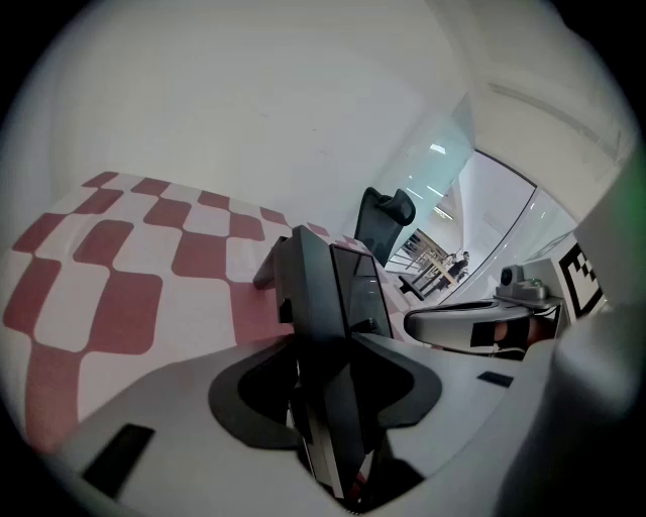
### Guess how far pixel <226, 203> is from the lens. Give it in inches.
It's about 11.2 inches away.

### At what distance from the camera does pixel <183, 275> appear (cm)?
Somewhere near 13.4 centimetres.

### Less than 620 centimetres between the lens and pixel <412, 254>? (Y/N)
Y

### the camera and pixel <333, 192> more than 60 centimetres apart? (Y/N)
Y

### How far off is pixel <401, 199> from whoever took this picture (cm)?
Its depth is about 81.1 centimetres.

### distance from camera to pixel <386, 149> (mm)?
Roughly 930 millimetres.

